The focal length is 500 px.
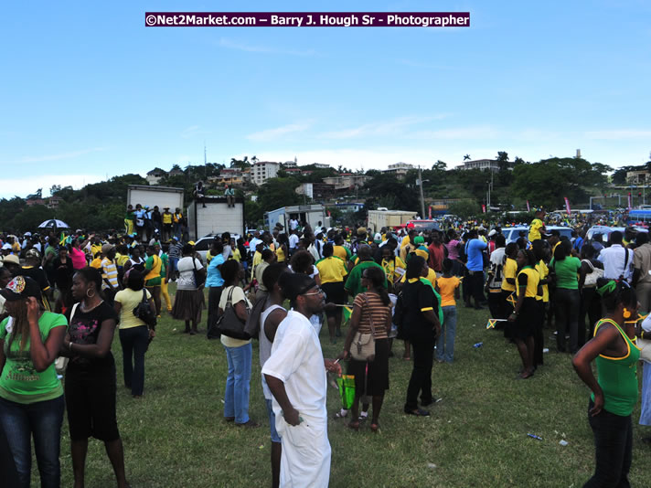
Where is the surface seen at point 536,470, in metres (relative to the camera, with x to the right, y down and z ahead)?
(1.96, 2.10, 4.63)

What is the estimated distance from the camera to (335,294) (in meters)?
9.31

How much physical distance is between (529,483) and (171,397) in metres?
4.40

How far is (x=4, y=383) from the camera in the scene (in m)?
3.57

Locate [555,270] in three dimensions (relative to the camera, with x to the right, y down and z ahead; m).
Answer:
(3.72, 0.44, 8.08)

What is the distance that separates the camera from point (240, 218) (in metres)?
21.2

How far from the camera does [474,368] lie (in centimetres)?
765

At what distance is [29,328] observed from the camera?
3.54 metres

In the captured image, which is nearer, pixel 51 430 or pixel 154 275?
pixel 51 430

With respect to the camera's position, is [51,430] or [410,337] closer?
[51,430]

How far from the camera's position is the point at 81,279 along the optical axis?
4061 mm

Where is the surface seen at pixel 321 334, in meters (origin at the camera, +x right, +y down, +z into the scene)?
(-0.08, 1.83, 10.08)

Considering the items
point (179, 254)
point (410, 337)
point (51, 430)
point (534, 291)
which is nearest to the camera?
point (51, 430)

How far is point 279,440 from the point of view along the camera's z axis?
415 cm

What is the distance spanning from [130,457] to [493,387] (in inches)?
182

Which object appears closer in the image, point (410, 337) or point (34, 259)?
point (410, 337)

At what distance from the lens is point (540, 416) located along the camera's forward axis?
5.84 meters

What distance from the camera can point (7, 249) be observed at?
51.8ft

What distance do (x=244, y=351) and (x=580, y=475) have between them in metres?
3.46

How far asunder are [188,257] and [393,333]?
4970mm

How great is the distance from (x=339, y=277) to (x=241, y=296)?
4.02 metres

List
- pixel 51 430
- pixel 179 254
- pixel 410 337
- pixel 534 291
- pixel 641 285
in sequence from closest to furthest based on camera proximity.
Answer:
1. pixel 51 430
2. pixel 410 337
3. pixel 534 291
4. pixel 641 285
5. pixel 179 254

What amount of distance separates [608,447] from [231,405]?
12.8 ft
